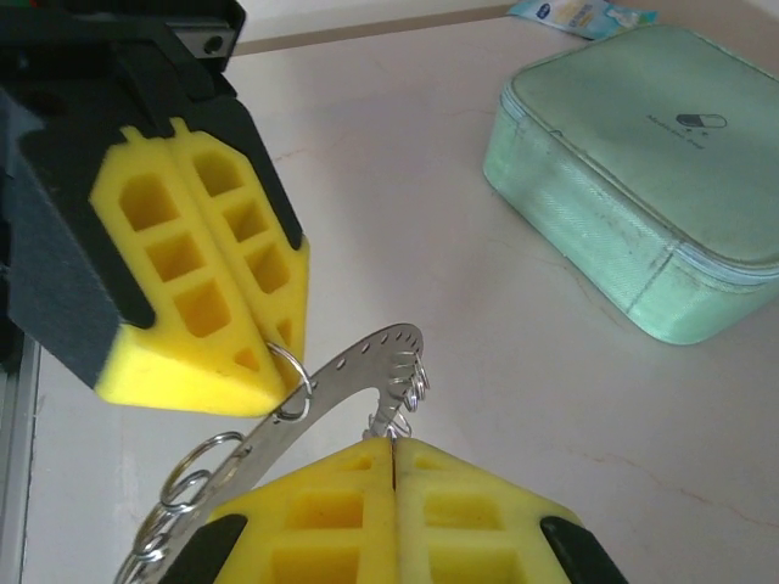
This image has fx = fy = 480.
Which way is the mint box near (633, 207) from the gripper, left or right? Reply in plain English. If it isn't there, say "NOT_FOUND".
Right, as far as I can tell.
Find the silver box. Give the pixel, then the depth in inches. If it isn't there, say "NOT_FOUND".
NOT_FOUND
